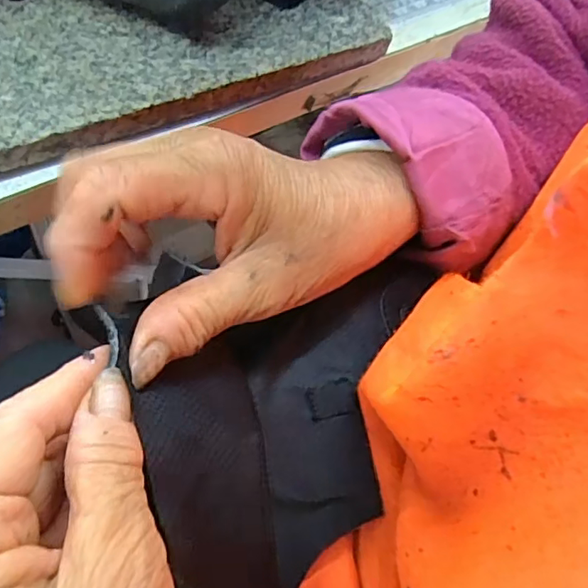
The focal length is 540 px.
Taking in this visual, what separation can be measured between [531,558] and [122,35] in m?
0.376

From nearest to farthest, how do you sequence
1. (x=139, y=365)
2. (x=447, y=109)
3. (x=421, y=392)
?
1. (x=139, y=365)
2. (x=421, y=392)
3. (x=447, y=109)

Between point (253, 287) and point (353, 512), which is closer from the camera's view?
point (253, 287)

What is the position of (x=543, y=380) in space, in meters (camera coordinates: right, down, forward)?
(0.073, 0.024, 0.180)

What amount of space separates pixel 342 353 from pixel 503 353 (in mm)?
68

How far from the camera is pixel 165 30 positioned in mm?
375

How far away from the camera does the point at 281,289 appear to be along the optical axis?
7.37 inches

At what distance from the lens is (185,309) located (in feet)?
0.581

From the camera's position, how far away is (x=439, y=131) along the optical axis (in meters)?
0.220

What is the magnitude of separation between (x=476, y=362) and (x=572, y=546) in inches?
2.03

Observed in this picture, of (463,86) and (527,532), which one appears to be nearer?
(527,532)

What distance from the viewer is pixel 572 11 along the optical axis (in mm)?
270

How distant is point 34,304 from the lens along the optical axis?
1.001 m

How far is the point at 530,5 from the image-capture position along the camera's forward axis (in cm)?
26.8

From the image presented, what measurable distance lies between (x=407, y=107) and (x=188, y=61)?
0.210m

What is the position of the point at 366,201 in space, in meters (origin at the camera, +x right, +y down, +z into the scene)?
(0.025, -0.035, 0.201)

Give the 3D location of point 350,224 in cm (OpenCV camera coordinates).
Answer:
(1.9, -2.5, 19.3)

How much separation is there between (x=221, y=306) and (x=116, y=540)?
78 millimetres

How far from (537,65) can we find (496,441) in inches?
6.66

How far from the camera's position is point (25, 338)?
39.55 inches

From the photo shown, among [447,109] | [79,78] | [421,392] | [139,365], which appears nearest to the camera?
[139,365]

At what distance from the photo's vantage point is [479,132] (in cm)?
22.3

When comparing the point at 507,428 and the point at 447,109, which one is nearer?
the point at 507,428
